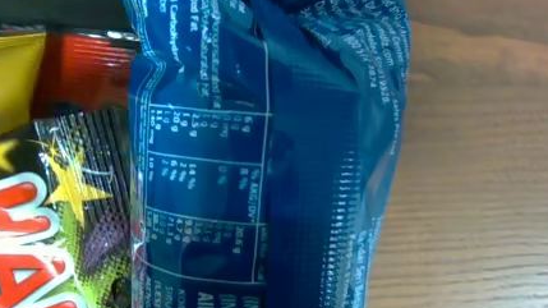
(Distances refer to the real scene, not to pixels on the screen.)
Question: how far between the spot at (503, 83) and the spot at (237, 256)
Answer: 0.181 m

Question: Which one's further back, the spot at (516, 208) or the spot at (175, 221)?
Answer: The spot at (516, 208)

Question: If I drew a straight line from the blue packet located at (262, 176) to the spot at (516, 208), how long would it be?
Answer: 0.188 m

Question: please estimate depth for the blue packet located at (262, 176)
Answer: 0.060 m

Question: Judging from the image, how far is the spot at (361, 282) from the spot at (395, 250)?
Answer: 0.134 m

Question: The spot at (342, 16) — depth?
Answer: 0.073 m

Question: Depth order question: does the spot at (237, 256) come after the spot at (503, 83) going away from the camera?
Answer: No

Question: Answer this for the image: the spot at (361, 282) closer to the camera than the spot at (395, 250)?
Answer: Yes

